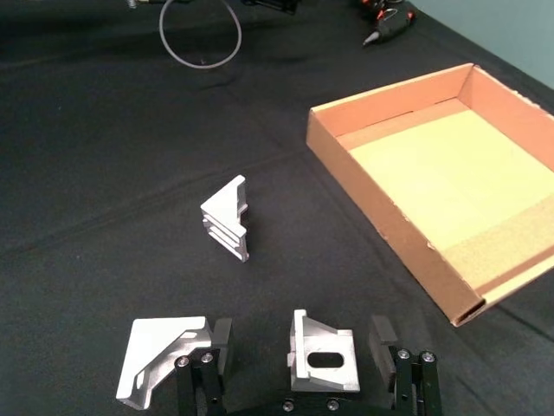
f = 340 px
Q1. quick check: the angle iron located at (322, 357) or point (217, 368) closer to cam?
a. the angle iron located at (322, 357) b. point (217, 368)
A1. b

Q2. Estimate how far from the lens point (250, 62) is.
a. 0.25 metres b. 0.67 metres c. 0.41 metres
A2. c

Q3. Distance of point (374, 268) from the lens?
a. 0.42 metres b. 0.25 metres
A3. b

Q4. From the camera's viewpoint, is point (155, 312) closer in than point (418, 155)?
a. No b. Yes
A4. b

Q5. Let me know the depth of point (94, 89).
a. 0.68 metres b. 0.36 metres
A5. b

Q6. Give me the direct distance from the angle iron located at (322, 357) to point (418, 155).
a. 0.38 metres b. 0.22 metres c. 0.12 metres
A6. b

